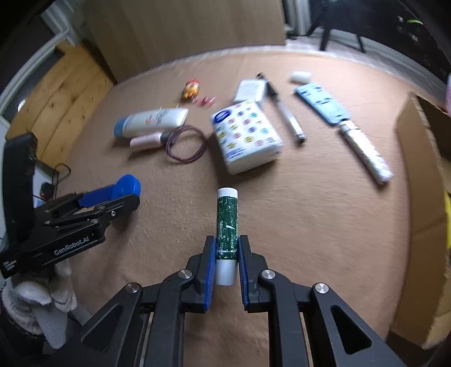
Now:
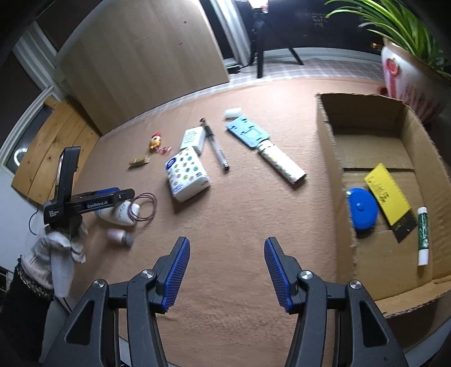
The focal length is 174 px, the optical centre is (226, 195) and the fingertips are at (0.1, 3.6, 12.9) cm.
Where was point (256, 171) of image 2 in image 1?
[338, 155]
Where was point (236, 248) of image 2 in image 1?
[311, 255]
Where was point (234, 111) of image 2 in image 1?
[303, 75]
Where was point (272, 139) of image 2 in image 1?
[353, 122]
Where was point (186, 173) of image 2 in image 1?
[249, 134]
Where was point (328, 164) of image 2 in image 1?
[409, 171]
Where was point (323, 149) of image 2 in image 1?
[402, 151]
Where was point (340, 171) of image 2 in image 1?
[442, 189]
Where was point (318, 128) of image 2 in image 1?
[398, 126]
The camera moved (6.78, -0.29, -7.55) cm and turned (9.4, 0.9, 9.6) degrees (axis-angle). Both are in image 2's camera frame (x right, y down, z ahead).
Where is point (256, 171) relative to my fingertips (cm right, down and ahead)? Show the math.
In image 1: (338, 155)
Lens distortion: too large to triangulate
Estimated depth ≈ 23.5 cm
Right of the camera = (x − centre x) × depth ÷ focal length = (256 − 226) × 23.5 ÷ 174 = 4.1 cm
Down from the camera = (y − centre y) × depth ÷ focal length = (171 − 195) × 23.5 ÷ 174 = -3.2 cm
From the fingertips = (right, down, depth) − fingertips = (4.1, -3.2, 23.5) − (0.1, 3.6, 12.9) = (4.0, -6.8, 10.6) cm
Between the fingers? no
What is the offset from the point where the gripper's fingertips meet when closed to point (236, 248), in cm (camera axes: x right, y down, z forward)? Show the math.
In image 1: (311, 255)
Lens distortion: too large to triangulate
Estimated depth ≈ 19.7 cm
Right of the camera ≈ 1.2 cm
Down from the camera ≈ 6.2 cm
From the fingertips = (right, down, depth) − fingertips = (1.2, 6.2, 19.7) − (0.1, 3.6, 12.9) = (1.1, 2.6, 6.8) cm
Between the fingers? no
